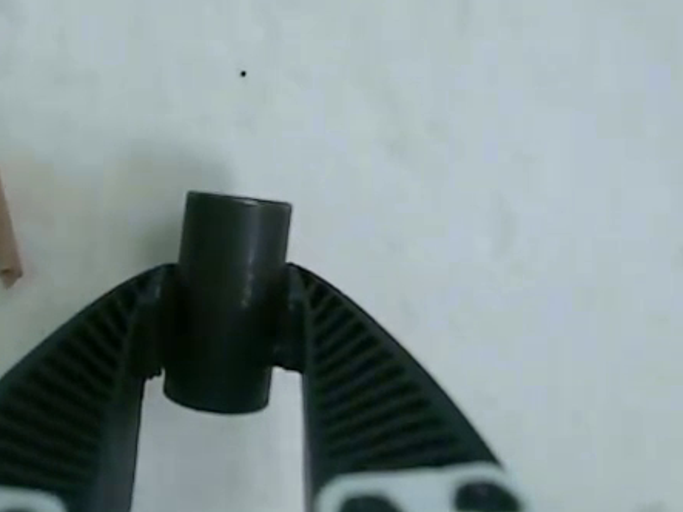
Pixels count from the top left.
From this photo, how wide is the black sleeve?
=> Approximately 0.018 m.
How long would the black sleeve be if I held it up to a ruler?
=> close to 0.036 m
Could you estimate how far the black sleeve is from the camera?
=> It's about 0.113 m away.
